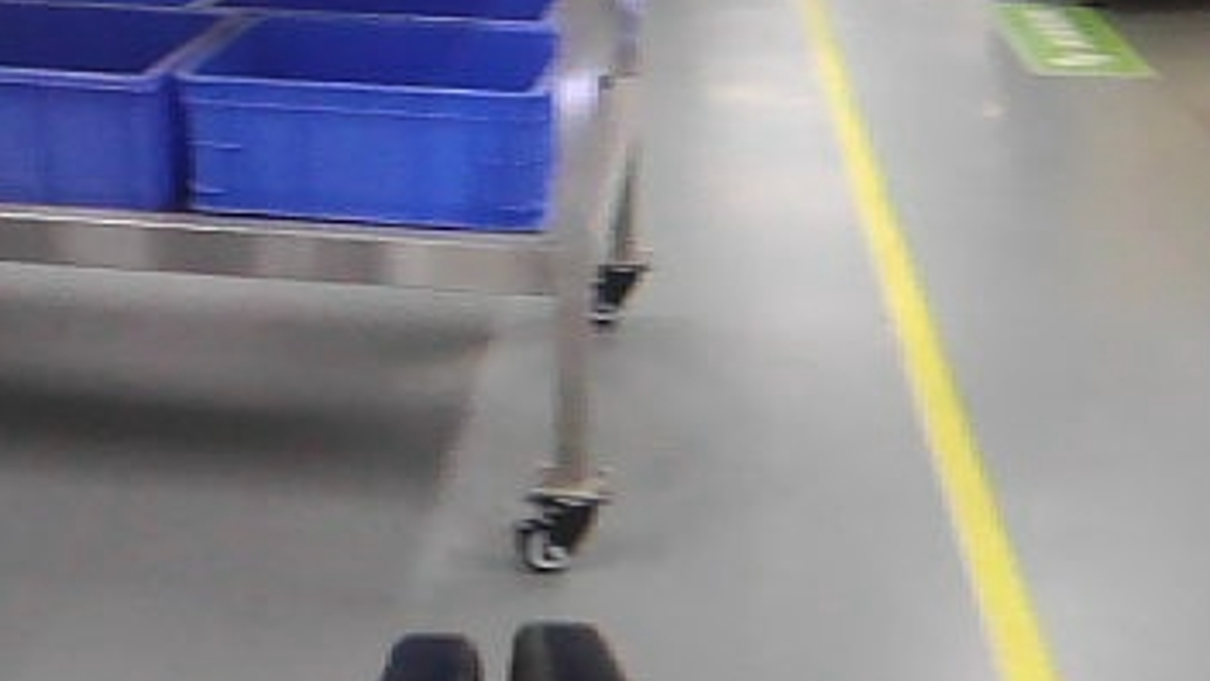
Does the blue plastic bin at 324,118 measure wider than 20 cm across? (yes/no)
Yes.
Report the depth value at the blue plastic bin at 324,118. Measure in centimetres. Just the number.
183.4
